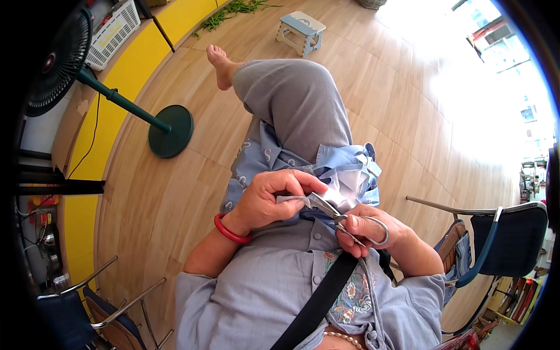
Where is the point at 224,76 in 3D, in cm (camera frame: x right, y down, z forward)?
(-20.5, -35.4, 47.0)

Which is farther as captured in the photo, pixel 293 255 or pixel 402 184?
pixel 402 184

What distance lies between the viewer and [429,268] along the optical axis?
235mm

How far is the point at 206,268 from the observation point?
27.5 cm

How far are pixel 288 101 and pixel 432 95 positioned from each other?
5.064 ft

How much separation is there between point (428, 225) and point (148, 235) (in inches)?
73.13

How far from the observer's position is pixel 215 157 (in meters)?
0.836

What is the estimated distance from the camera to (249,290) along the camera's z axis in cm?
19.7

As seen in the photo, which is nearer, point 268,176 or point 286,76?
point 268,176

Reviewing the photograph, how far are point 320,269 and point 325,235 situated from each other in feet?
0.237

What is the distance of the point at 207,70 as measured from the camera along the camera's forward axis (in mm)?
834

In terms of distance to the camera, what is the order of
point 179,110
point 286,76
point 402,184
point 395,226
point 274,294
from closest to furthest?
1. point 274,294
2. point 395,226
3. point 286,76
4. point 179,110
5. point 402,184

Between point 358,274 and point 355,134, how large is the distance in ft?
2.806

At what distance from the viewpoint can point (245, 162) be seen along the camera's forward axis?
0.366m

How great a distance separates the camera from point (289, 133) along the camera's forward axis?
0.314 metres

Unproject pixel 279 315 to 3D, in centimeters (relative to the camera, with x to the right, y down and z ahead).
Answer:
(-1.1, 15.1, 16.9)

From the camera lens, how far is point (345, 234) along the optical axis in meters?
0.228

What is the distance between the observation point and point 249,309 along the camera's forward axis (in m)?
0.171

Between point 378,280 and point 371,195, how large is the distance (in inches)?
7.15

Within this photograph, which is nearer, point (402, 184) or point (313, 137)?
point (313, 137)

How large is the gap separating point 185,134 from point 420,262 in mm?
1033

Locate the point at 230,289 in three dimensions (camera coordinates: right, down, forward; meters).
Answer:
(-0.078, 0.138, 0.201)

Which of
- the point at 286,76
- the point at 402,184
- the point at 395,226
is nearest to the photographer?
the point at 395,226
